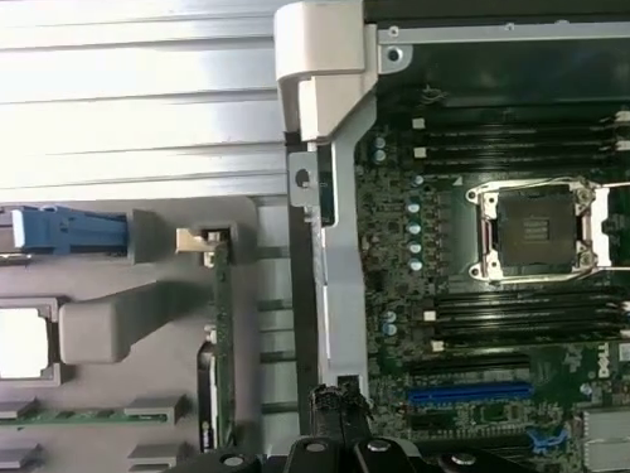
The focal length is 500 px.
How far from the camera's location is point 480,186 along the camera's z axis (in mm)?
362

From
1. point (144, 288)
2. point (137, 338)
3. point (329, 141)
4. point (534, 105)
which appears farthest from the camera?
point (534, 105)

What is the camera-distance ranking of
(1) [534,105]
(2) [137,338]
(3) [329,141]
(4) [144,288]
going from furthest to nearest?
(1) [534,105] > (4) [144,288] > (2) [137,338] > (3) [329,141]

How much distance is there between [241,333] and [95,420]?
0.118 metres

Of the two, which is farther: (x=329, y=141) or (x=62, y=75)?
(x=62, y=75)

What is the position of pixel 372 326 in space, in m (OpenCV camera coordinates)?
(0.042, 0.065, 0.359)

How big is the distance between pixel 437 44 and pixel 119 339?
0.197 meters

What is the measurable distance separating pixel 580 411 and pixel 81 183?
16.31 inches

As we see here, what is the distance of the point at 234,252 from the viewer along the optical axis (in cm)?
33.3

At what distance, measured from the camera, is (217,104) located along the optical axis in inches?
14.87

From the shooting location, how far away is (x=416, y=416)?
0.358 m

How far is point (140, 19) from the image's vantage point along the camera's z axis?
0.379m

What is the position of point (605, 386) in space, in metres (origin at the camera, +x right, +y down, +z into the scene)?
(0.218, 0.113, 0.364)

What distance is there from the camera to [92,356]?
0.751 ft

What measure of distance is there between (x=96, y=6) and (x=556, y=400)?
454 millimetres

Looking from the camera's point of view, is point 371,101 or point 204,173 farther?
point 204,173

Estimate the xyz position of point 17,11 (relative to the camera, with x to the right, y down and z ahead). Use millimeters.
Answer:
(-224, -169, 377)

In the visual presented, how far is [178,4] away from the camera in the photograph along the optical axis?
0.379 meters

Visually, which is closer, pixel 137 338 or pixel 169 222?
pixel 137 338

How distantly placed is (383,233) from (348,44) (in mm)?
173

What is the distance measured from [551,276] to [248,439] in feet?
0.843

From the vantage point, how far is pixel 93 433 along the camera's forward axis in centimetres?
36.7

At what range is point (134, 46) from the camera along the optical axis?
378 millimetres
